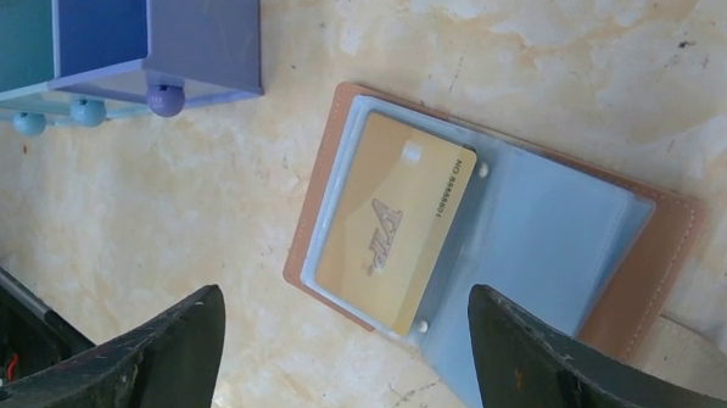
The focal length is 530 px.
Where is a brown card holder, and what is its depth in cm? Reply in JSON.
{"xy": [627, 309], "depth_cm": 19.0}
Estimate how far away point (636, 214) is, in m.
0.159
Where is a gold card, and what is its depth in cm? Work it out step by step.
Position in the image: (408, 177)
Opposite edges: (355, 307), (425, 132)
Span in pixels = sqrt((425 - 355)**2 + (307 - 132)**2) = 188 px
Real span ~ 8.5 cm
Depth = focal length * real span / span in pixels = 530 * 8.5 / 188 = 24.0 cm
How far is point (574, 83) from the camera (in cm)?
19.8
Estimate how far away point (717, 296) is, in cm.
17.5
